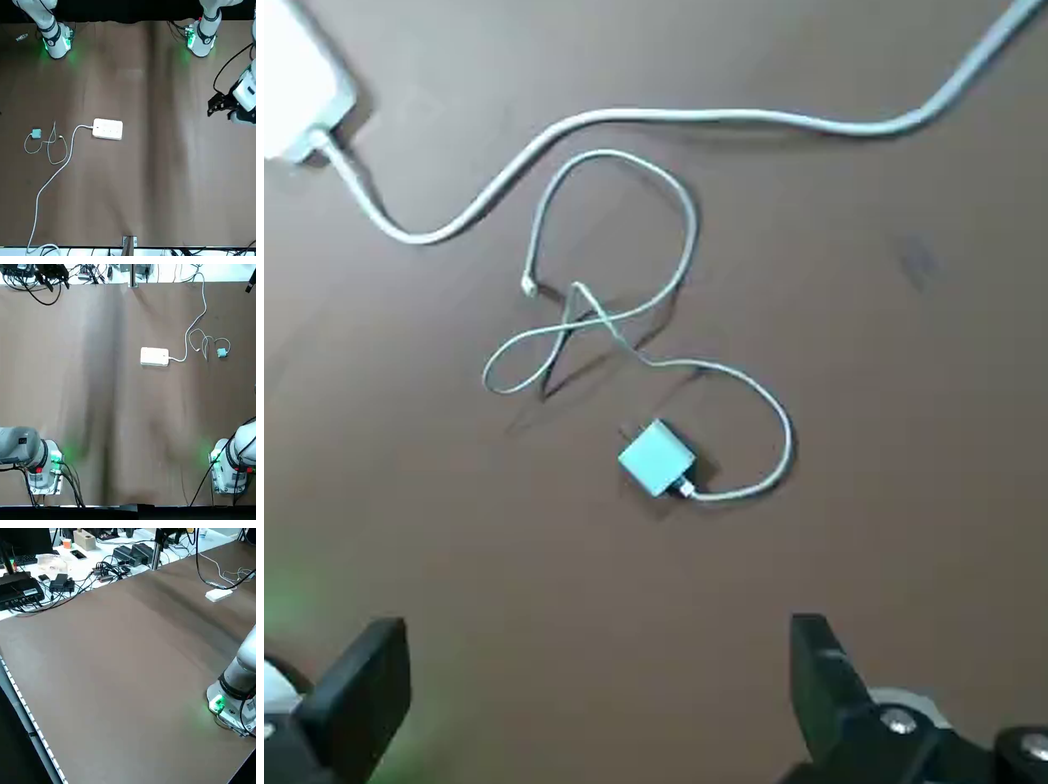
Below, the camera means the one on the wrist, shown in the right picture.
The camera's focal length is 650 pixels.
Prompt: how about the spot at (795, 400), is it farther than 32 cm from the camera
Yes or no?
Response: Yes

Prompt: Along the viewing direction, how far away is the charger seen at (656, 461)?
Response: 48.9 cm

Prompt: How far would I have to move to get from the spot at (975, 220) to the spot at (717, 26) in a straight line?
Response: 21.9 cm

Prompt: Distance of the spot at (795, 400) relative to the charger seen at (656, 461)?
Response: 11.3 cm

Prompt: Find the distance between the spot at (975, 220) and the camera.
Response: 43.8 cm

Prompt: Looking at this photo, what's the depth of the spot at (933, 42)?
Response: 42.4 cm

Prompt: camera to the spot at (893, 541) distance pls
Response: 48.9 cm

